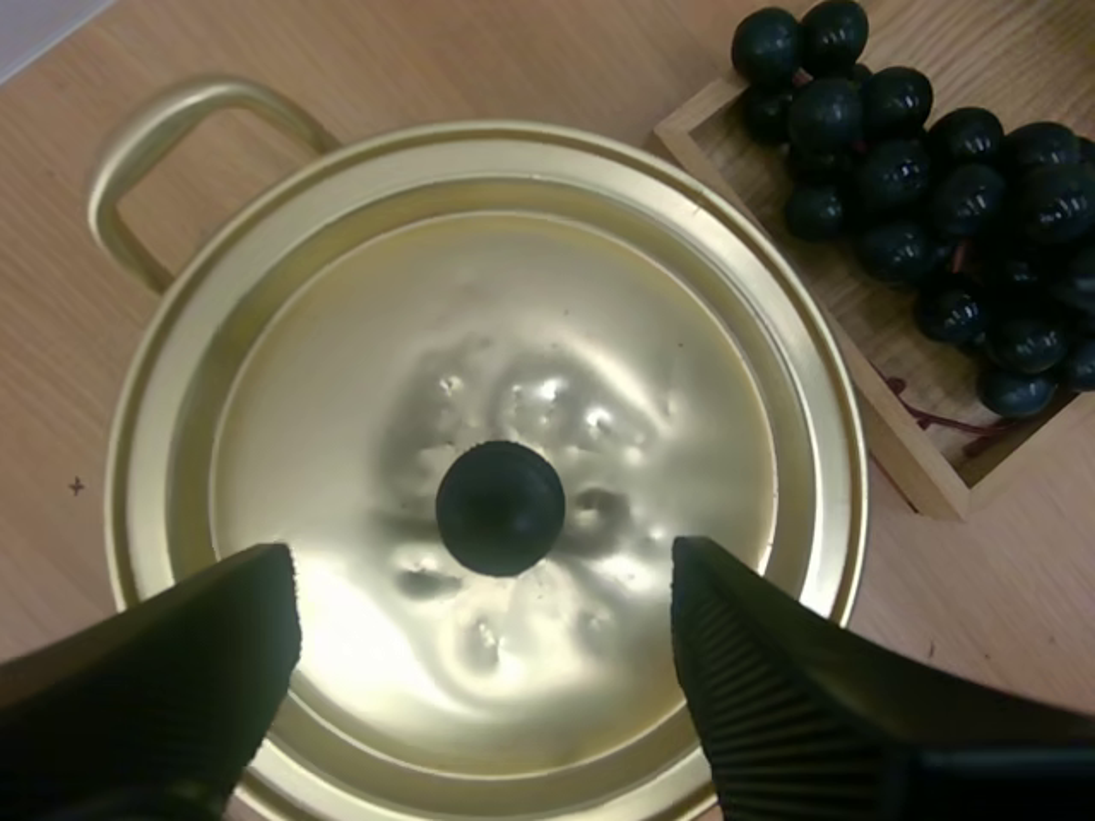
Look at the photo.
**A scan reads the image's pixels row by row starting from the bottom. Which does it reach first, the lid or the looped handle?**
the lid

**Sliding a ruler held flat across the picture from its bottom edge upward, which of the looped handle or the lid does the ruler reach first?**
the lid

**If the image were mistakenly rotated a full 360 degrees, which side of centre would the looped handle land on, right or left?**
left

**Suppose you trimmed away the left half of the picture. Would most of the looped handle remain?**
no

